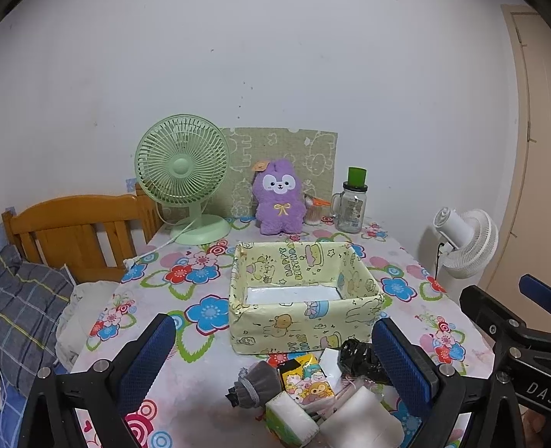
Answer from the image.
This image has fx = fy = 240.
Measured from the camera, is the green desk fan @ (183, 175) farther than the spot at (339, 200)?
Nope.
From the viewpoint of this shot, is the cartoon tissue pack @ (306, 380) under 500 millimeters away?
Yep.
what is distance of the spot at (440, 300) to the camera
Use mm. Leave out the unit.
386
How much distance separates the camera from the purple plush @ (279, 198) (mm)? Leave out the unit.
630
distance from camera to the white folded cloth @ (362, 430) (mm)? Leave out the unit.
150
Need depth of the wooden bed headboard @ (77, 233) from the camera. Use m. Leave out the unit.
0.665
